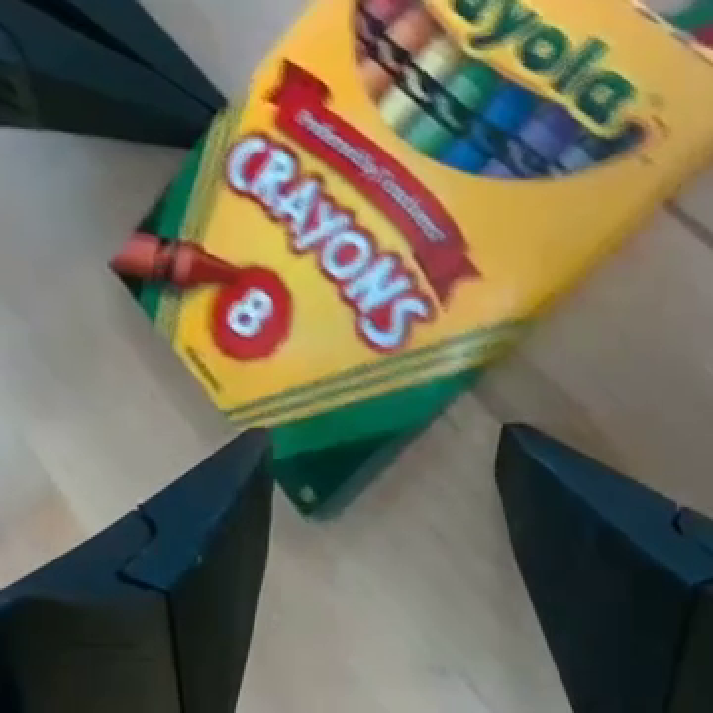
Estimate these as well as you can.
[request] on the wrist cam picture how far up or down is the crayon box at (460, 137) from where the fingers aim
(in inches)
[reply] Up 2.0 inches.
[request] the depth at the crayon box at (460, 137)? (in inches)
[reply] 4.2 inches.
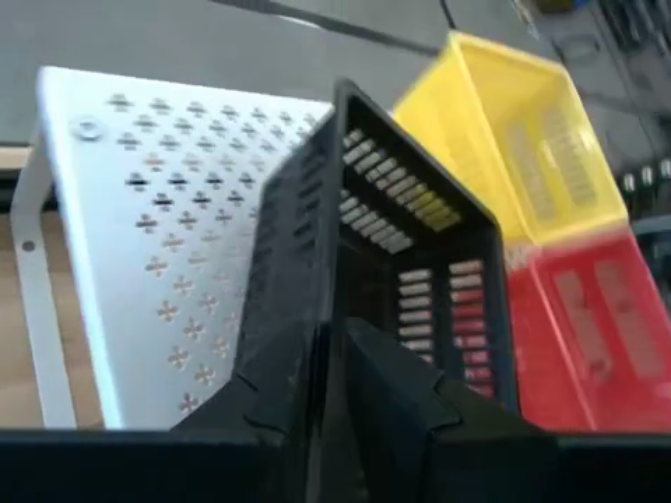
[request] on the wrist cam picture how far up or down is the red basket at (605, 375) from where the fingers aim
(in inches)
[reply] Down 5.0 inches.
[request] the depth at the red basket at (605, 375)? (in inches)
[reply] 12.1 inches.
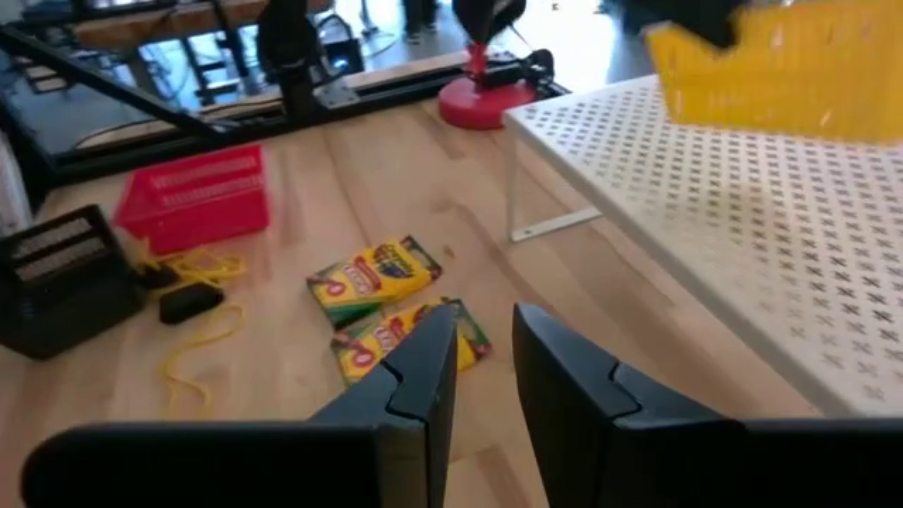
[request] on the wrist cam picture how far up or down is the yellow basket at (807, 79) from where the fingers aim
(in inches)
[reply] Up 2.2 inches.
[request] the depth at the yellow-and-green crayon box at (390, 270)? (in inches)
[reply] 17.1 inches.
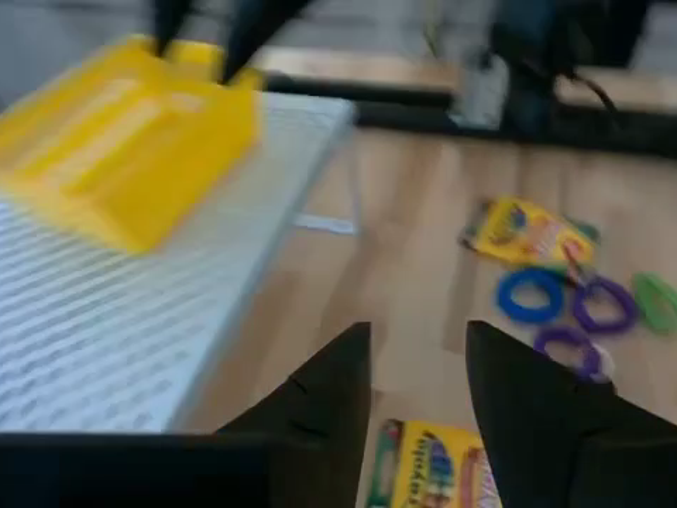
[request] on the wrist cam picture how far up or down is the yellow basket at (107, 153) from where the fingers aim
(in inches)
[reply] Up 0.8 inches.
[request] the depth at the yellow basket at (107, 153)? (in inches)
[reply] 11.4 inches.
